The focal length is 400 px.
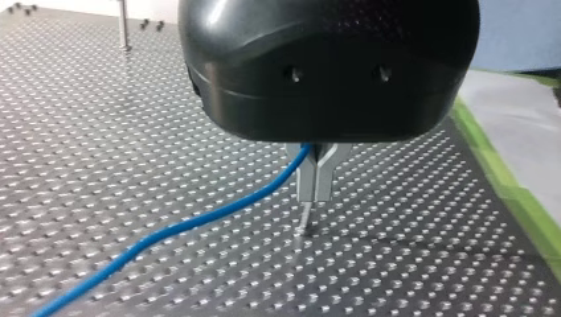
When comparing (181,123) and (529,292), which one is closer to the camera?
(529,292)

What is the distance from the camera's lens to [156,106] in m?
0.553

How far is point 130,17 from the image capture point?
820 mm

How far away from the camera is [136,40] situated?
727 mm

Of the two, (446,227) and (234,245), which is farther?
(446,227)

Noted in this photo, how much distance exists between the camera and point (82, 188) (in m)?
0.405

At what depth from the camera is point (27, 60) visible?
606mm

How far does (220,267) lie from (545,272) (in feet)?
1.061

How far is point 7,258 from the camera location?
0.327 metres

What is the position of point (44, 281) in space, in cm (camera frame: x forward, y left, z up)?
(31.5, 18.8, -8.7)

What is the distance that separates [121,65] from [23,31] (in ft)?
0.689

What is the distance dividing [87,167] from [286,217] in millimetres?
220

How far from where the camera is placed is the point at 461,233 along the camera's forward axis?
1.424ft

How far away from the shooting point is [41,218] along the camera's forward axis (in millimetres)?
366

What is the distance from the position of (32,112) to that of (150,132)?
14.7cm

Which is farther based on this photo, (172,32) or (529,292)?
(172,32)

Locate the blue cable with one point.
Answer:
[199, 223]

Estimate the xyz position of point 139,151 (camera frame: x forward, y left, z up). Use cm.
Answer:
(46.7, 16.9, 2.3)
